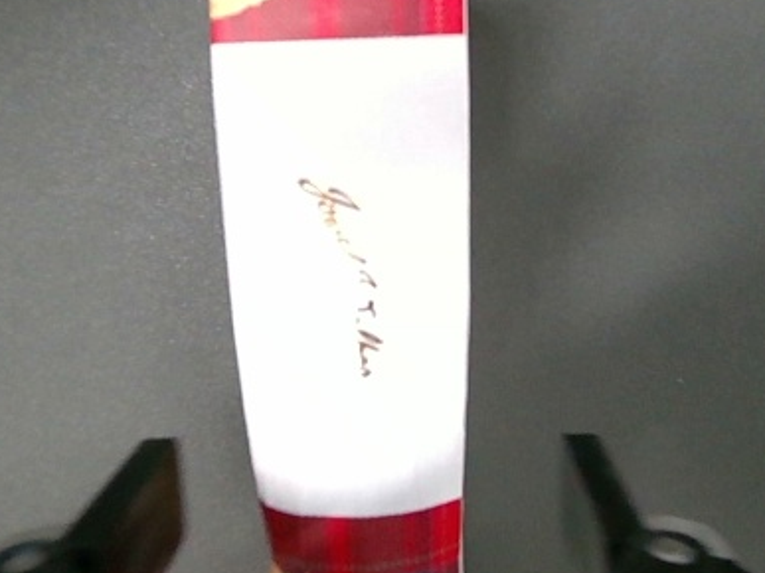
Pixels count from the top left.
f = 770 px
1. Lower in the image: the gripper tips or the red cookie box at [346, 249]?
The gripper tips.
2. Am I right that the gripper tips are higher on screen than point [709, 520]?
Yes.
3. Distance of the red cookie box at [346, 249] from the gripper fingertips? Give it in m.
About 0.061 metres.
